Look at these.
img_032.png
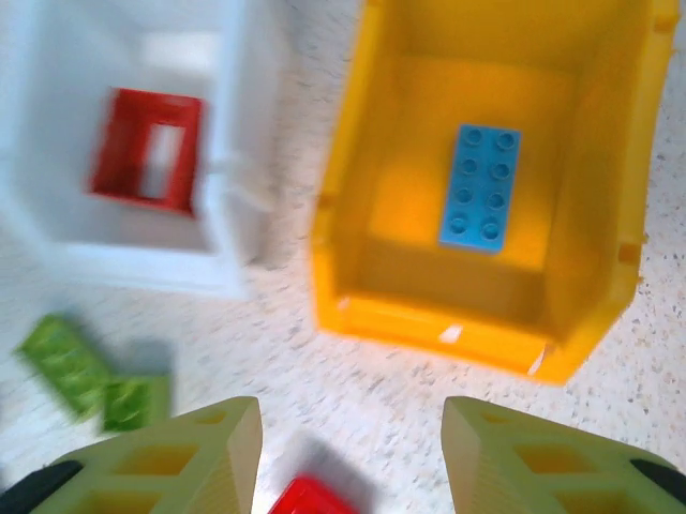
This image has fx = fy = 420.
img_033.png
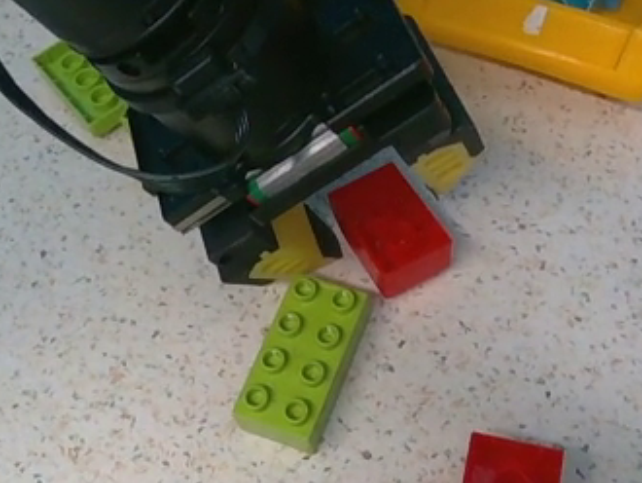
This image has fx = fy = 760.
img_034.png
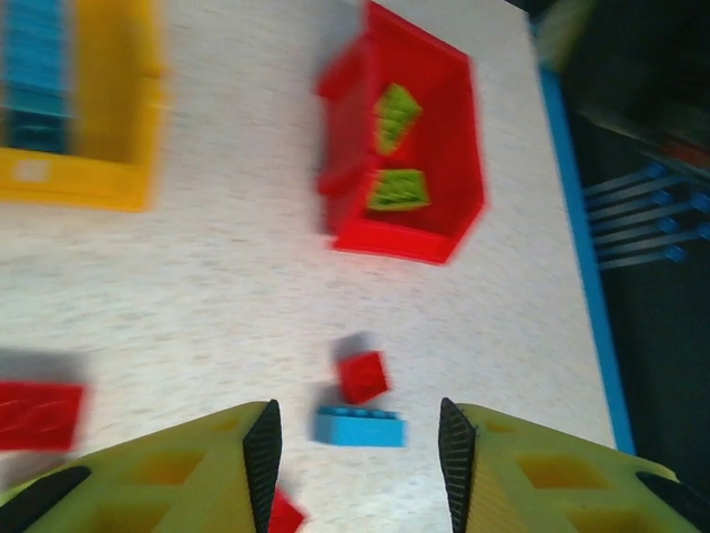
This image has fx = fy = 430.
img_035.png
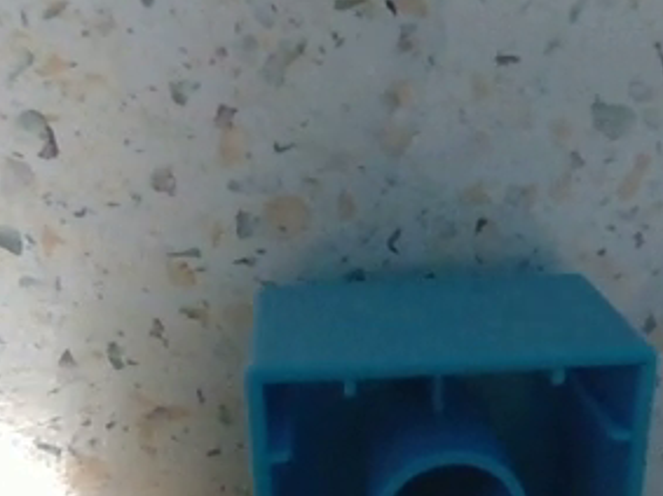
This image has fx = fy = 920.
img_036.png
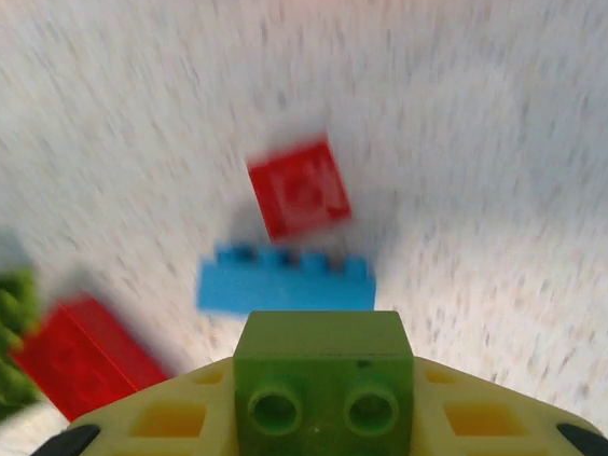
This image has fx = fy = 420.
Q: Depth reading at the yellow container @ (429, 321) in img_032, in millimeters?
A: 188 millimetres
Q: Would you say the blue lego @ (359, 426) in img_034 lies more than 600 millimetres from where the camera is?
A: no
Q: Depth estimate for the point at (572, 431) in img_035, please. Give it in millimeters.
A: 81 millimetres
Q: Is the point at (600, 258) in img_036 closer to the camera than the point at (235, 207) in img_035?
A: no
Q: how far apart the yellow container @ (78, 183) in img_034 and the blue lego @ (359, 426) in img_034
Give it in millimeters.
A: 224 millimetres
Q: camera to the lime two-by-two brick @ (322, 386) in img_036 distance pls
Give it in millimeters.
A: 70 millimetres
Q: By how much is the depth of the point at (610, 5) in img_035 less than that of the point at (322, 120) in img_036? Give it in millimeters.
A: 91 millimetres
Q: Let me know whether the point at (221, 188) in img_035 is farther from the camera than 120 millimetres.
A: no
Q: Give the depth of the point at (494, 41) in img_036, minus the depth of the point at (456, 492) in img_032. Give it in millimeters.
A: 82 millimetres
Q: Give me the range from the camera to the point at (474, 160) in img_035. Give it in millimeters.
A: 88 millimetres
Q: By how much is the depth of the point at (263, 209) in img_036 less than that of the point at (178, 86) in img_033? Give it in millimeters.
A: 50 millimetres
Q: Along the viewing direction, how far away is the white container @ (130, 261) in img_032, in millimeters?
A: 218 millimetres
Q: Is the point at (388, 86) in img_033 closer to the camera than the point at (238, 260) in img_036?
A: no
